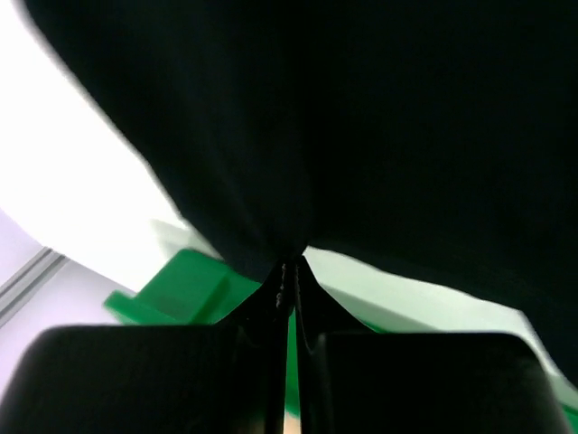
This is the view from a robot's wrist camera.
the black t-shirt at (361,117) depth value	4.0 in
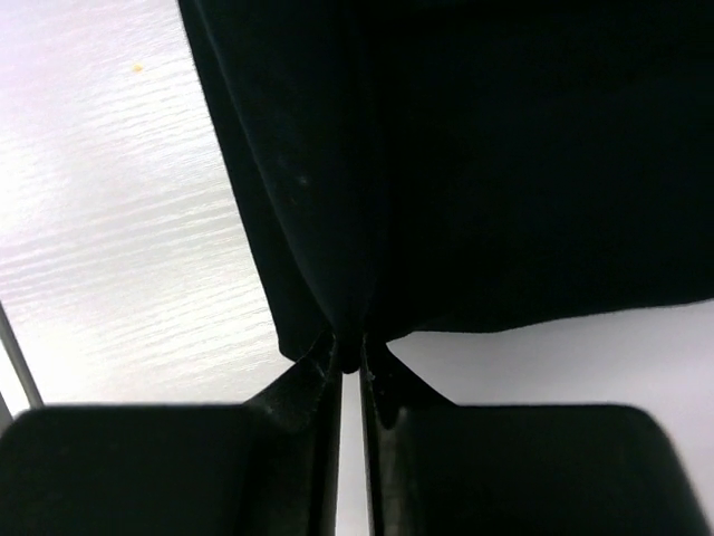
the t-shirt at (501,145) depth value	6.1 in
